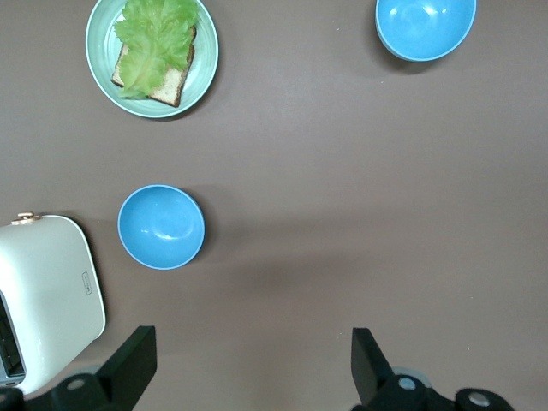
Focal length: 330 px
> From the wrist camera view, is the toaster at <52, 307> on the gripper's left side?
Yep.
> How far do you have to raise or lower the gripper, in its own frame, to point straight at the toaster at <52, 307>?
Down by 0.102 m.
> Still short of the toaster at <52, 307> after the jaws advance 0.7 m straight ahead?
Nope.
